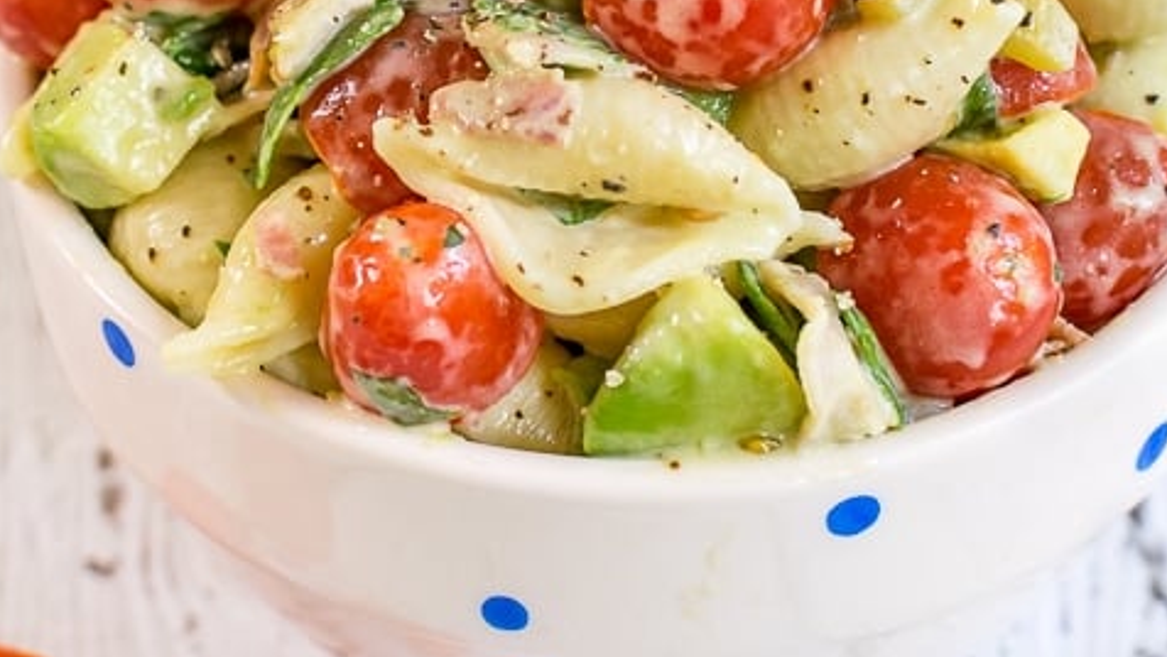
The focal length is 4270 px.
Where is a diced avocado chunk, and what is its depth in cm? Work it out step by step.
Location: (695, 381)
Endpoints: (587, 413), (780, 354)
Apparent size = √((780 − 587)² + (413 − 354)²) = 202 px
Real size ≈ 1.9 cm
Depth = focal length × real size / apparent size = 4270 × 1.9 / 202 = 40.2 cm
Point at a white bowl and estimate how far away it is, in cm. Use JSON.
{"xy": [690, 533], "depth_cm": 40.8}
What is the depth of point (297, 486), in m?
0.417
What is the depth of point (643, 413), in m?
0.406
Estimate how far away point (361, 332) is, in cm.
39.9
